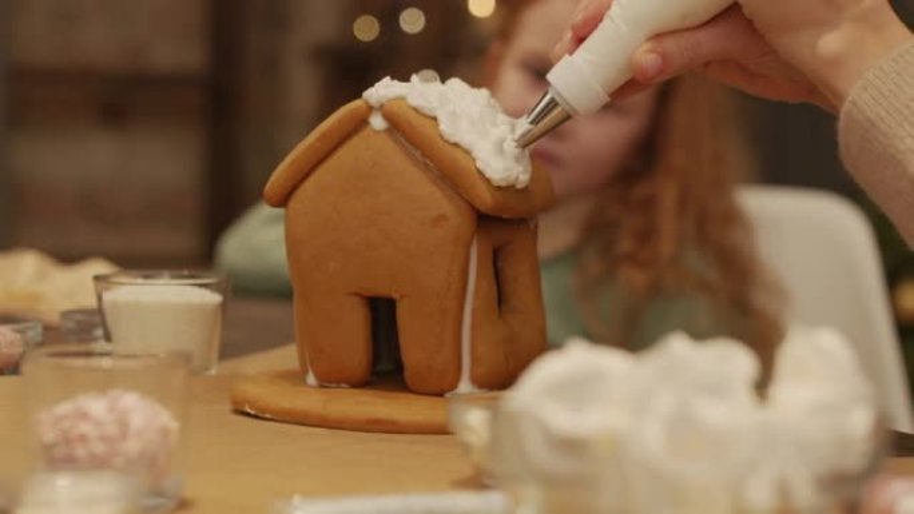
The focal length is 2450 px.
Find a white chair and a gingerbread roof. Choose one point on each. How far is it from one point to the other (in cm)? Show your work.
White chair: pixel (831, 277), depth ≈ 236.6 cm
Gingerbread roof: pixel (426, 147), depth ≈ 135.3 cm
Offset across the image ≈ 38.6 cm
Depth offset = 236.6 - 135.3 = 101.3 cm
Straight-line distance = sqrt(offset across the image^2 + depth offset^2) = sqrt(38.6^2 + 101.3^2) = 108.4 cm
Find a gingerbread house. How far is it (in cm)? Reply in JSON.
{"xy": [408, 255], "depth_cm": 135.8}
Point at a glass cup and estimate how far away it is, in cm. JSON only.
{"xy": [165, 313], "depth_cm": 147.5}
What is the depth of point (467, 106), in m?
1.386
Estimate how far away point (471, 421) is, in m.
1.139
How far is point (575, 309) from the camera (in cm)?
224.9
